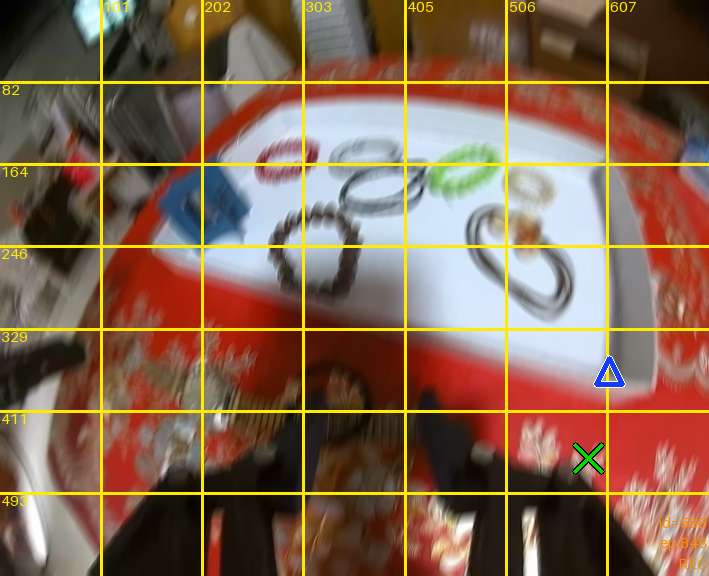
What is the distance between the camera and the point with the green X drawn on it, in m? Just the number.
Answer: 0.094
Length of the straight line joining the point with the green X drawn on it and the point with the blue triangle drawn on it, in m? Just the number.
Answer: 0.051
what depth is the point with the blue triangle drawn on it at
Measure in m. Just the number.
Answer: 0.112
